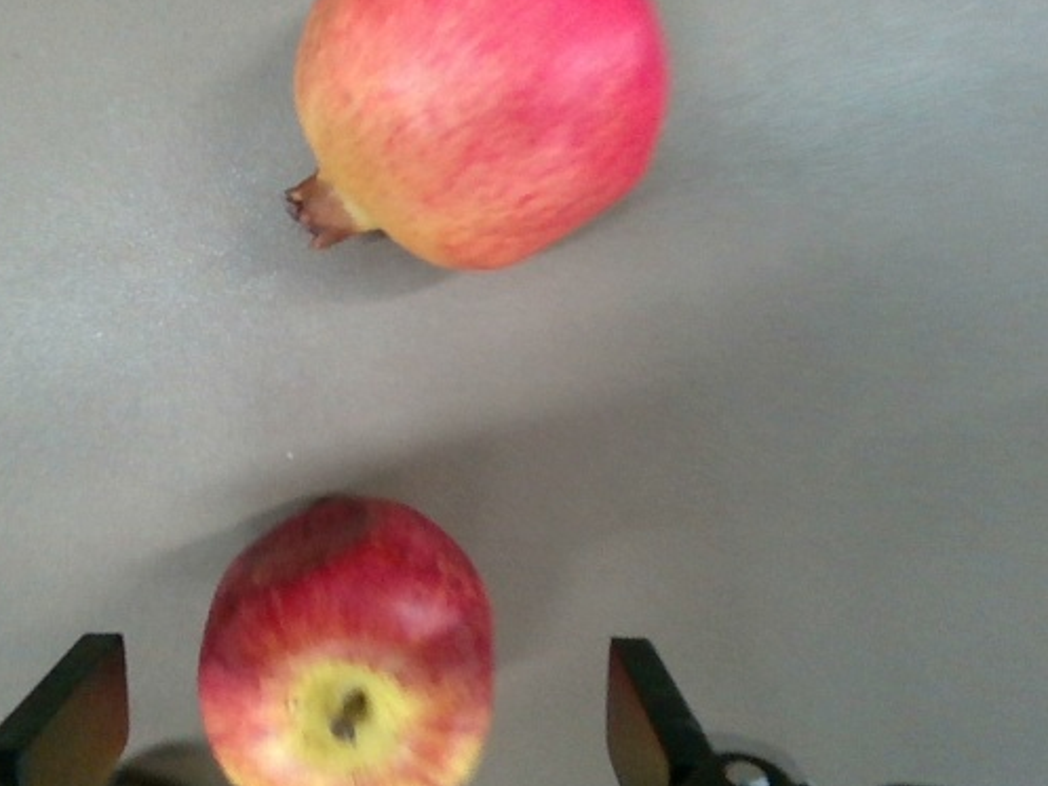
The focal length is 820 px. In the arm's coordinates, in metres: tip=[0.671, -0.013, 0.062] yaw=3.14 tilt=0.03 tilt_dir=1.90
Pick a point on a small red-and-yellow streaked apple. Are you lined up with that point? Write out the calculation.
Small red-and-yellow streaked apple: pixel (351, 666)
Where the gripper would land: (367, 671)
Gap right in the picture ≈ -0.003 m
Gap up in the picture ≈ 0.001 m
Picture right, in the arm's axes = (cos(yaw), sin(yaw)) = (cos(3.14), sin(3.14)) = (-1.000, 0.002)
Picture up, in the arm's axes = (-sin(yaw), cos(yaw)) = (-0.002, -1.000)
Move = gap right × picture right + gap up × picture up = -0.003 × (-1.000, 0.002) + 0.001 × (-0.002, -1.000) = (0.003, -0.001) m
New position = tip + move = (0.671, -0.013) + (0.003, -0.001) = (0.674, -0.014) m
Distance to move = √(0.003² + (-0.001)²) = 0.003 m
Lined up (within 0.02 m)? 0.003 < 0.02, so yes
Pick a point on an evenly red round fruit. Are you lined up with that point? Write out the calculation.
Evenly red round fruit: pixel (479, 74)
Where the gripper would land: (367, 671)
Gap right in the picture ≈ 0.024 m
Gap up in the picture ≈ 0.116 m
Picture right, in the arm's axes = (cos(yaw), sin(yaw)) = (cos(3.14), sin(3.14)) = (-1.000, 0.002)
Picture up, in the arm's axes = (-sin(yaw), cos(yaw)) = (-0.002, -1.000)
Move = gap right × picture right + gap up × picture up = 0.024 × (-1.000, 0.002) + 0.116 × (-0.002, -1.000) = (-0.024, -0.116) m
New position = tip + move = (0.671, -0.013) + (-0.024, -0.116) = (0.647, -0.129) m
Distance to move = √((-0.024)² + (-0.116)²) = 0.118 m
Lined up (within 0.02 m)? 0.118 ≥ 0.02, so no
